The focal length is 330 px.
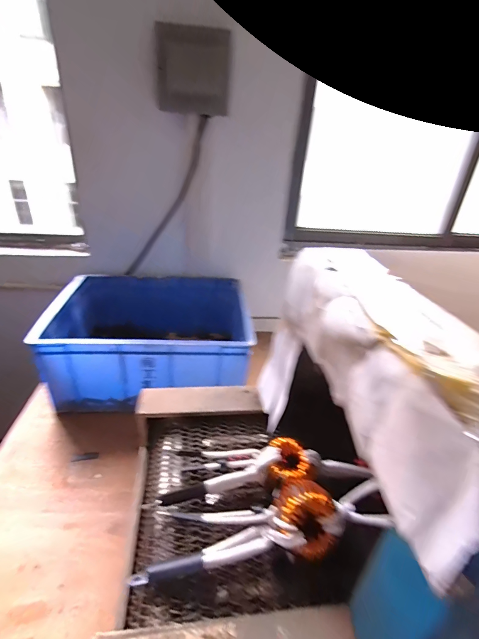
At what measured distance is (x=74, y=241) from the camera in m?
1.13

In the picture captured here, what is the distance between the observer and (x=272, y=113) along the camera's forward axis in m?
1.00

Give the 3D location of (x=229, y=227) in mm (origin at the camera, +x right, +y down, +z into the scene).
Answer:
(-34, -326, 1171)

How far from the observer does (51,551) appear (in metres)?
0.60

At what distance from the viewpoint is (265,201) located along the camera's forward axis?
45.66 inches

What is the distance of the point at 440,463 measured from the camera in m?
0.22

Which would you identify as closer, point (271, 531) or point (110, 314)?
point (271, 531)

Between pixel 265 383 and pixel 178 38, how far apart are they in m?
0.82

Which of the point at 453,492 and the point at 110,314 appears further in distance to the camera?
the point at 110,314

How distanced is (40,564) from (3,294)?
3.555 feet

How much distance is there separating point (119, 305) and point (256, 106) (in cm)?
73.8

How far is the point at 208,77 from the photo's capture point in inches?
34.37

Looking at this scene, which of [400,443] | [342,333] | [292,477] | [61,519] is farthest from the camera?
[61,519]

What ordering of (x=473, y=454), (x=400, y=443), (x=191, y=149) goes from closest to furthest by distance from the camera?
(x=473, y=454) → (x=400, y=443) → (x=191, y=149)

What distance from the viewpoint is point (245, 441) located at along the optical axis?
60.7 centimetres

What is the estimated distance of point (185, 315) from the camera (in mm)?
1179

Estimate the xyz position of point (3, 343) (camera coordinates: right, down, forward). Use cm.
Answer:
(-104.8, 10.6, 147.8)

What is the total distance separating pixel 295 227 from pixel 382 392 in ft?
3.25

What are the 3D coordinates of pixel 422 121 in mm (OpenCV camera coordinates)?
(630, -680, 1141)

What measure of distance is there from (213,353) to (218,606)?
0.51 metres

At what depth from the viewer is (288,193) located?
3.772ft

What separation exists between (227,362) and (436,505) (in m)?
0.66

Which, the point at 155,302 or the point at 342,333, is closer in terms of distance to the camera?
the point at 342,333
